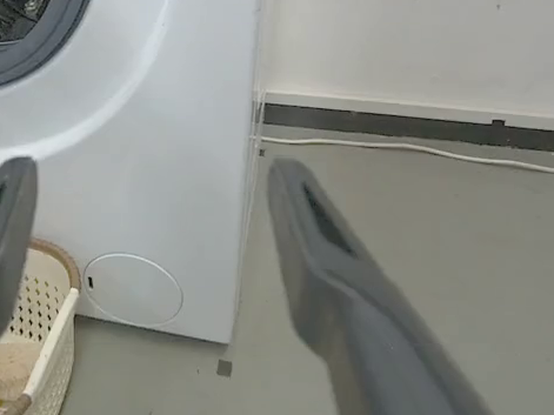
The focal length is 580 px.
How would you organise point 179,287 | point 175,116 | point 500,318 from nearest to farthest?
point 175,116, point 179,287, point 500,318

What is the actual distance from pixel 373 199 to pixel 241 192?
18.84 inches

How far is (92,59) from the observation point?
483 millimetres

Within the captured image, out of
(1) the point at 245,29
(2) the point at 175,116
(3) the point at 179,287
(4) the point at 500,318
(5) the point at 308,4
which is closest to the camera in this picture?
(1) the point at 245,29

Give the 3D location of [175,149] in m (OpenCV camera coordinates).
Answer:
(-0.090, -0.052, 0.515)

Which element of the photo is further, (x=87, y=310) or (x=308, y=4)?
(x=308, y=4)

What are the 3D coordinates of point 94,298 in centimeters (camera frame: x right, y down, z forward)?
(-20.6, 10.5, 65.0)

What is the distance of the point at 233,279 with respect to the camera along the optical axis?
0.613 metres

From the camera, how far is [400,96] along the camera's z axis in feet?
3.531

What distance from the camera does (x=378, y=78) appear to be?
1057 mm

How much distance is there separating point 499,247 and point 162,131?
59.4 centimetres

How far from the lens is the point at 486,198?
3.315ft

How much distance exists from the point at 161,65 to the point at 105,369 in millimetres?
382

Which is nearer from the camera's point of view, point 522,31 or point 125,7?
point 125,7

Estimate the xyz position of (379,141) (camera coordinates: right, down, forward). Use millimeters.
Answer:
(180, -123, 1113)

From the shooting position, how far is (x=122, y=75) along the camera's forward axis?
19.27 inches

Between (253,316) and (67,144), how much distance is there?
0.348 metres

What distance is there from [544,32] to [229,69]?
71.5 centimetres

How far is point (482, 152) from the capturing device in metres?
1.106

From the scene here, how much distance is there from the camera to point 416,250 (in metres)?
0.898

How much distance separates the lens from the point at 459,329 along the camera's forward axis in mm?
791

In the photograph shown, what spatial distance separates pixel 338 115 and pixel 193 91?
654mm

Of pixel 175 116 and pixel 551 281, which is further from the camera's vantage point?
pixel 551 281
